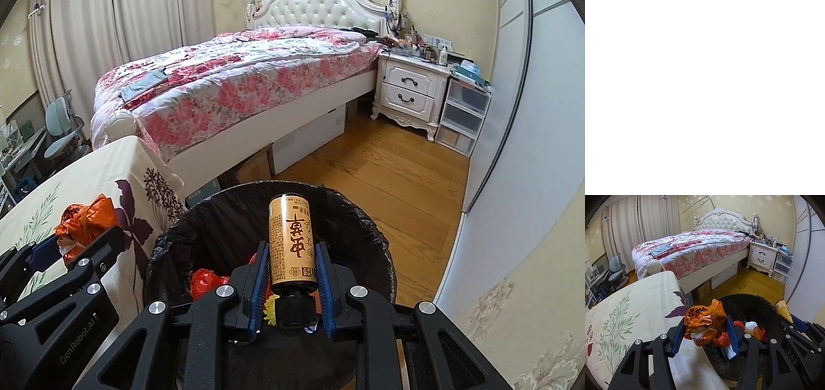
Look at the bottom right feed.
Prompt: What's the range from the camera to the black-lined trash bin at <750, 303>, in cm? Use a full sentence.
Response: Along the camera's viewing axis, the black-lined trash bin at <750, 303> is 30.6 cm out.

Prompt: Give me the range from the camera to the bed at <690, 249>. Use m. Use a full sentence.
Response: Seen from the camera, the bed at <690, 249> lies at a depth of 0.642 m.

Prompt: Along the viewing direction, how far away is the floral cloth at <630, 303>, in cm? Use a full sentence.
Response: The distance between the lens and the floral cloth at <630, 303> is 20.2 cm.

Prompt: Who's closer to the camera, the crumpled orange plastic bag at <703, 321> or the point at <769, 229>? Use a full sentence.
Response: From the camera's viewpoint, the closer of the crumpled orange plastic bag at <703, 321> and the point at <769, 229> is the crumpled orange plastic bag at <703, 321>.

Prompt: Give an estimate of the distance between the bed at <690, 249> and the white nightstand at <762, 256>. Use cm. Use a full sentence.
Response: The estimated distance from the white nightstand at <762, 256> to the bed at <690, 249> is 132.3 cm.

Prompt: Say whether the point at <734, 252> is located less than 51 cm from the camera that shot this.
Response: No.

